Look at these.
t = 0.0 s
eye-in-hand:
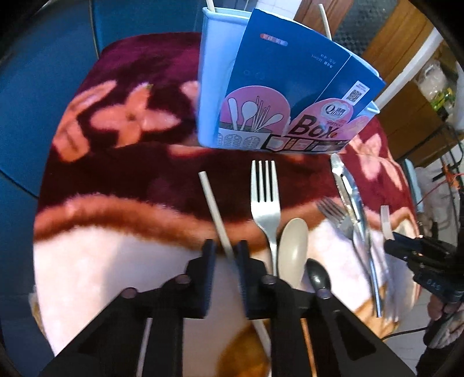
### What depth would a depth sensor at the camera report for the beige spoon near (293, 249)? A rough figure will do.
0.13 m

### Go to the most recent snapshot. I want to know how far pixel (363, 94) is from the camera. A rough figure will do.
0.09 m

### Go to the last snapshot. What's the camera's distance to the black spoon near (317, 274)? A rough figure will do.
0.12 m

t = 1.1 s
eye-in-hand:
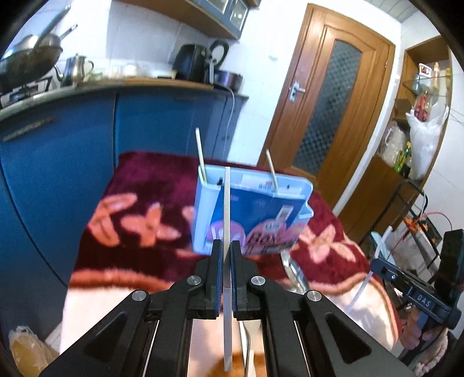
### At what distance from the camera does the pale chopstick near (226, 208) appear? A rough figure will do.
0.13 m

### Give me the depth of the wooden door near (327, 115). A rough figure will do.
1.19 m

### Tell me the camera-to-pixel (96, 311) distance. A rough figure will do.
0.13 m

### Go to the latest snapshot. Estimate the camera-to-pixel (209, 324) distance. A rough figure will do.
0.17 m

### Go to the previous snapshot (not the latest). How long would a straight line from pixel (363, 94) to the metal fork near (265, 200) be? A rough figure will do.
0.12 m

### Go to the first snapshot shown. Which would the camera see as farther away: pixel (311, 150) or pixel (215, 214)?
Pixel (311, 150)

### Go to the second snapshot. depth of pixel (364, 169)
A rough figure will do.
1.18 m

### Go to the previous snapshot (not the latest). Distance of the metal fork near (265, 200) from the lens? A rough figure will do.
0.14 m

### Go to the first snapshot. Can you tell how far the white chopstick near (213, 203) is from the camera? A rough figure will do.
0.13 m

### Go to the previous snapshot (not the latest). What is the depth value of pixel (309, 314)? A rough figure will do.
0.06 m

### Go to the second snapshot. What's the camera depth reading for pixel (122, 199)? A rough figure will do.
0.29 m

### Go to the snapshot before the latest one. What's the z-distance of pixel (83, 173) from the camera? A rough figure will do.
0.12 m

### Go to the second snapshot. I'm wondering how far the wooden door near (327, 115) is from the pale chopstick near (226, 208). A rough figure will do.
1.51 m

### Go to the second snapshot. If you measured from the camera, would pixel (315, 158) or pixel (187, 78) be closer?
Pixel (187, 78)

